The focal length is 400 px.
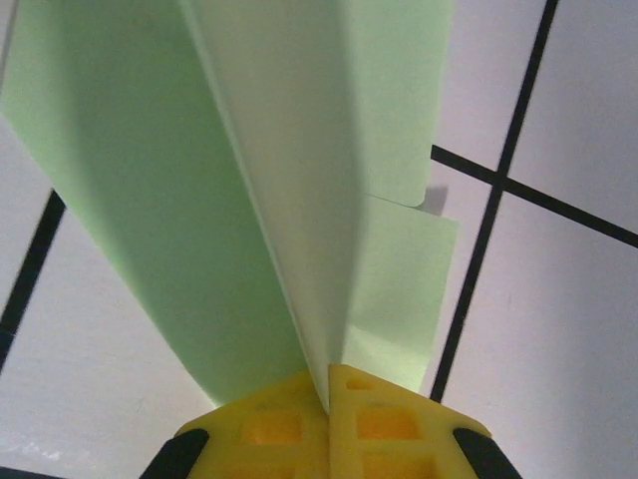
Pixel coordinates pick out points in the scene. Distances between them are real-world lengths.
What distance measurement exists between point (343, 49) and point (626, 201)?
96 mm

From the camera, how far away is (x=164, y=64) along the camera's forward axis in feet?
0.290

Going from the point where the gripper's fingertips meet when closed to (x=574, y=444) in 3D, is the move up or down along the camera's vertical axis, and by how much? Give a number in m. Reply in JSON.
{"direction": "down", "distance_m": 0.023}

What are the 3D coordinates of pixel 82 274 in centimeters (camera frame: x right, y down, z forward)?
(-5.1, 0.7, 8.5)

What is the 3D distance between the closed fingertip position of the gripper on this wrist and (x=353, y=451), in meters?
0.035

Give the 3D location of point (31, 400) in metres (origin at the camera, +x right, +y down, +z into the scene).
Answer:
(-0.061, 0.033, 0.082)

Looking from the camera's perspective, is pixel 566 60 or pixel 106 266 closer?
pixel 106 266

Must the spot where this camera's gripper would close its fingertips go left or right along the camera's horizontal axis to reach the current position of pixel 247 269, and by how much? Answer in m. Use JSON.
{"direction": "left", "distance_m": 0.019}

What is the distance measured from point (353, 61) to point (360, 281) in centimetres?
5.5

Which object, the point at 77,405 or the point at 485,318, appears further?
the point at 485,318

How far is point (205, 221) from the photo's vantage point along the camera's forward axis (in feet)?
0.297

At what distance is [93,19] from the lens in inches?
3.36

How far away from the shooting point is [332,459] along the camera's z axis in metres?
0.056

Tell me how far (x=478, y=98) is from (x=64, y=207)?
4.17 inches

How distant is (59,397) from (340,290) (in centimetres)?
6.6

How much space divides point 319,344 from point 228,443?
1.51 inches

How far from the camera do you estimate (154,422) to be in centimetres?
8.8

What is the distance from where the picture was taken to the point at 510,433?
107 millimetres

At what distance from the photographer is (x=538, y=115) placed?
0.364 feet

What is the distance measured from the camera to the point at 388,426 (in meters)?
0.071

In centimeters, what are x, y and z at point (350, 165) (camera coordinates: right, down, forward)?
(0.8, -1.9, 9.8)

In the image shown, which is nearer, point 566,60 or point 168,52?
point 168,52

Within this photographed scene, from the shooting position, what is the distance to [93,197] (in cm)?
8.6

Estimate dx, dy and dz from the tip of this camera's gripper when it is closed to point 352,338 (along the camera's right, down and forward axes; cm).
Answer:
(0.6, -1.1, 0.4)

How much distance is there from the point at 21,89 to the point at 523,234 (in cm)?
12.7
